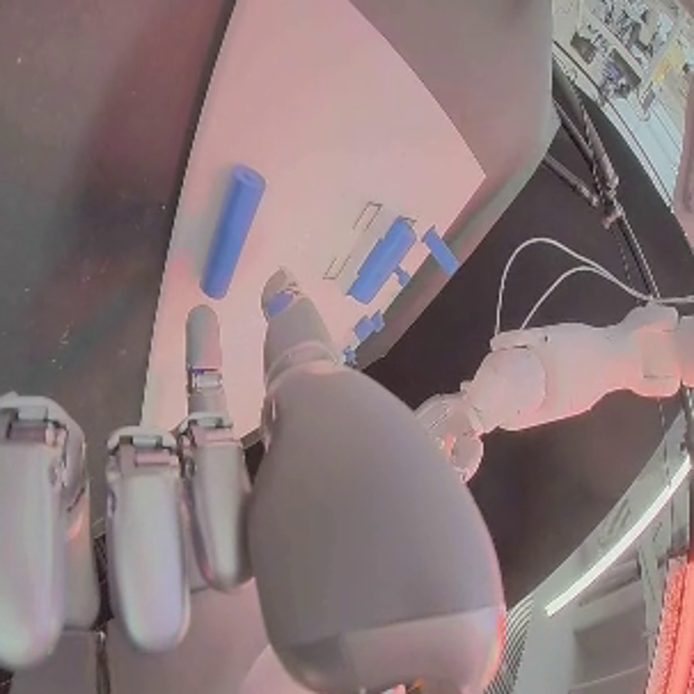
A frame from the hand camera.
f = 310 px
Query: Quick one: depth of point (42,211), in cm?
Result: about 6.1 cm
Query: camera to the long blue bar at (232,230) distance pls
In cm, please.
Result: about 11.6 cm
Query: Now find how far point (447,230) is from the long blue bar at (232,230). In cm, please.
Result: about 38.2 cm
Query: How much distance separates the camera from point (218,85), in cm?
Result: about 8.5 cm
